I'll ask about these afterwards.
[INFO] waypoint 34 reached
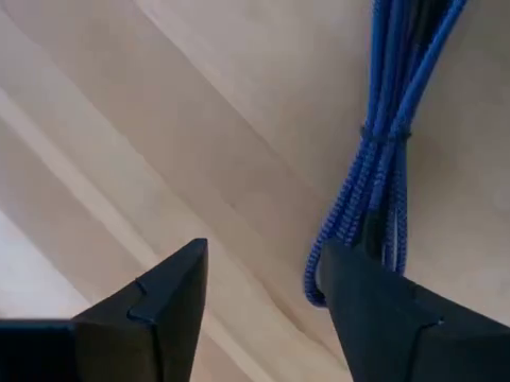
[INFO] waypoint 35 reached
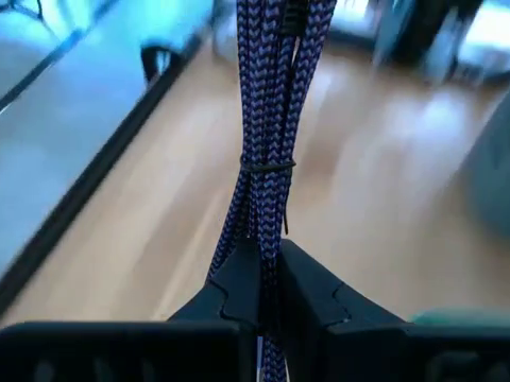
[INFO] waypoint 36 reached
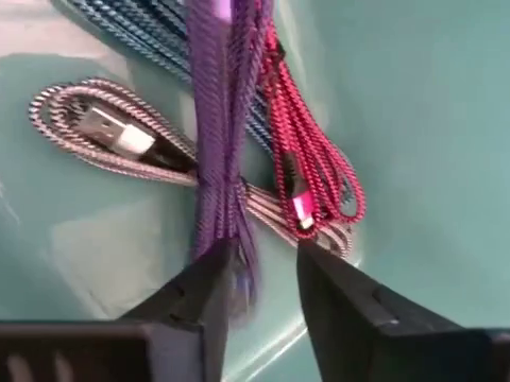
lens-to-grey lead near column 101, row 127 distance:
11.8 centimeters
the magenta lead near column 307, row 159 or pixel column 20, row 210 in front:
pixel column 20, row 210
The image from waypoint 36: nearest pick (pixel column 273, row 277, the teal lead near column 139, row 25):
the teal lead near column 139, row 25
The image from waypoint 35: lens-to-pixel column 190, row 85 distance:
56.3 centimeters
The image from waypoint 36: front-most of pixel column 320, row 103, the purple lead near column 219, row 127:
the purple lead near column 219, row 127
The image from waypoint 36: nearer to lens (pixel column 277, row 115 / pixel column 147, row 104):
pixel column 147, row 104
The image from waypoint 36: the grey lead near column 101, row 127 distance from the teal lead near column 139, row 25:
3.9 centimeters
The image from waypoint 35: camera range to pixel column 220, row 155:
48.5 centimeters
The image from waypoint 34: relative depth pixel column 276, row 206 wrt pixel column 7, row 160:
-2.8 centimeters
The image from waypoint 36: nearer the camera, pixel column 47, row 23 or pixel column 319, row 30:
pixel column 47, row 23
